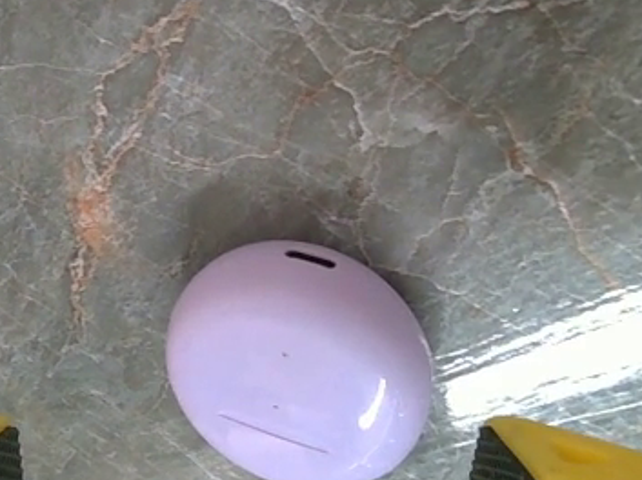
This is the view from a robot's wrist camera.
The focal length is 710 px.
Please tell me the depth of the round purple charging case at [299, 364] as seen from the camera.
a) 25.3 cm
b) 11.7 cm
b
how far sideways is the round purple charging case from the tool tip
0.9 cm to the right.
